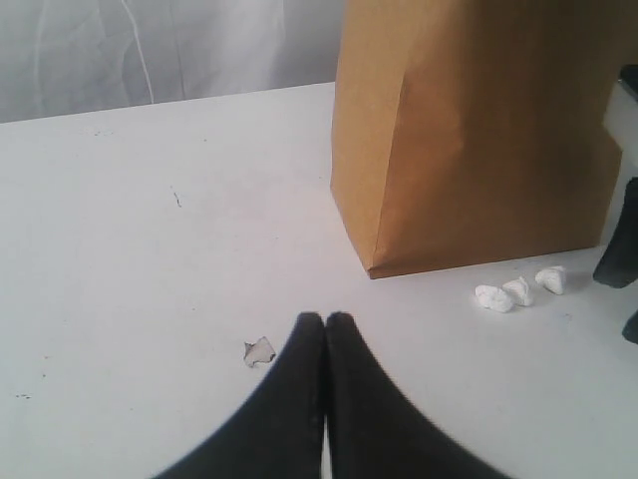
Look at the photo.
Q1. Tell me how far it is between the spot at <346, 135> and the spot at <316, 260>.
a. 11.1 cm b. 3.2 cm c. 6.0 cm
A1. a

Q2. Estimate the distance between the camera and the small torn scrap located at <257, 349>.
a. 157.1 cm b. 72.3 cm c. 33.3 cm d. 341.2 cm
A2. c

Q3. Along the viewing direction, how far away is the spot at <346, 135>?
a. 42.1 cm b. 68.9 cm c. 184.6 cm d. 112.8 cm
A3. a

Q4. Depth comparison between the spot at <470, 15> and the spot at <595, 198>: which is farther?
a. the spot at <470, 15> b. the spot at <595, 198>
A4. b

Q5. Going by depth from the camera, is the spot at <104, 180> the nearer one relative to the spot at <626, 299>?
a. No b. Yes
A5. a

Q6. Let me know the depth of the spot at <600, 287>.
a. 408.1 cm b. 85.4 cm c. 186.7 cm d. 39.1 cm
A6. d

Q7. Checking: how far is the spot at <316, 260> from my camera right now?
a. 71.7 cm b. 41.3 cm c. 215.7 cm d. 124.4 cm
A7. b

